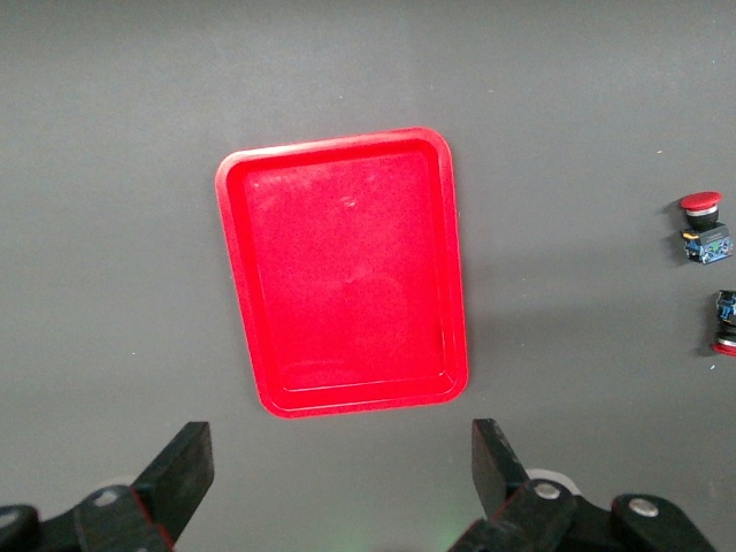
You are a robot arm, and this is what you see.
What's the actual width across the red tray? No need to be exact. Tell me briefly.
The red tray: about 0.27 meters.
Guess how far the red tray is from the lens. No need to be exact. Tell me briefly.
The depth is 0.55 meters.
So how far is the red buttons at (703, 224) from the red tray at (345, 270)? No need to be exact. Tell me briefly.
Roughly 0.42 meters in a straight line.
